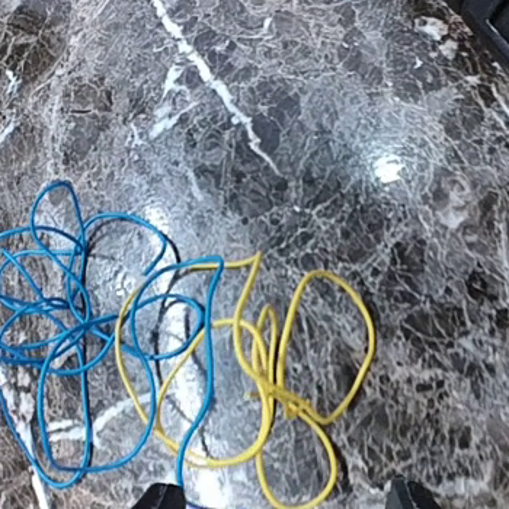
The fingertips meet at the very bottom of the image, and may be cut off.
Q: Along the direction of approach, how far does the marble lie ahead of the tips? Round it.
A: roughly 18 cm
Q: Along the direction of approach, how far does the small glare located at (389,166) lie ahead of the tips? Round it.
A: roughly 12 cm
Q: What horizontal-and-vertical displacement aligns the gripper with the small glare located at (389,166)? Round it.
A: right 4 cm, up 4 cm
